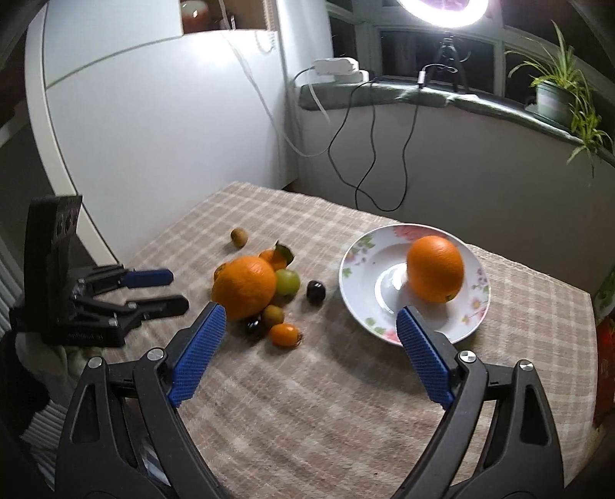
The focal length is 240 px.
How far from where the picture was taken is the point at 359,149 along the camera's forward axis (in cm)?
59.1

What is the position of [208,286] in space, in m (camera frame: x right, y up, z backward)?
(-0.138, -0.060, -0.300)

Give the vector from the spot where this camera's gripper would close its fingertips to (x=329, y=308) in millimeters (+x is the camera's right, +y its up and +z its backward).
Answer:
(22, -38, -130)

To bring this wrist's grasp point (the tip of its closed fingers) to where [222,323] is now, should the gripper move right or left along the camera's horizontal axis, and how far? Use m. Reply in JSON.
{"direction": "left", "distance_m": 0.043}

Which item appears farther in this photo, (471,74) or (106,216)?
(471,74)

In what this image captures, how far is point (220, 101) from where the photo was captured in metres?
0.459

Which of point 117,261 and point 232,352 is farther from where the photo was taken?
point 117,261

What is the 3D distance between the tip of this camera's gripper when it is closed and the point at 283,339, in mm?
108

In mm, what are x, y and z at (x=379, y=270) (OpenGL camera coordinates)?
(86, -35, -279)

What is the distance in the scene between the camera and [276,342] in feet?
0.720

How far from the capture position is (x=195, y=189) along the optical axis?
0.492 metres

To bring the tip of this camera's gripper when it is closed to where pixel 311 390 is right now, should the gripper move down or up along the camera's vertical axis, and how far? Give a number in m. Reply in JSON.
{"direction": "down", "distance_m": 0.099}

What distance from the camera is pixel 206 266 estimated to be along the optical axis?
33.0 centimetres

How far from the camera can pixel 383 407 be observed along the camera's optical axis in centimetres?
16.4

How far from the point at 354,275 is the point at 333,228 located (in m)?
0.123

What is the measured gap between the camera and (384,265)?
11.19 inches

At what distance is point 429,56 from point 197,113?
47.01 inches

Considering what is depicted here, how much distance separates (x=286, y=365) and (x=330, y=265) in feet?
0.473

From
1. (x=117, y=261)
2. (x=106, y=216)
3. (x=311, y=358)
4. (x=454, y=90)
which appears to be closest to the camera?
(x=311, y=358)

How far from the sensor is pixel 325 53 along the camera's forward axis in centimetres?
67.2

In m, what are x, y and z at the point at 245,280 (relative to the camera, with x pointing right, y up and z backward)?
(-0.061, -0.036, -0.218)

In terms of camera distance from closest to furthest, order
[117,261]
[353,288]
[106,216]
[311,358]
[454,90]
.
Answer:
[311,358], [353,288], [106,216], [117,261], [454,90]

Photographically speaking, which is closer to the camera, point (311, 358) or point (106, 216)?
point (311, 358)

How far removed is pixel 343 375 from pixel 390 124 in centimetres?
54.4

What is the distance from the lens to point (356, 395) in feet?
0.584

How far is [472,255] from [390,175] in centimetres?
40.5

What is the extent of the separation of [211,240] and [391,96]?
19.94 inches
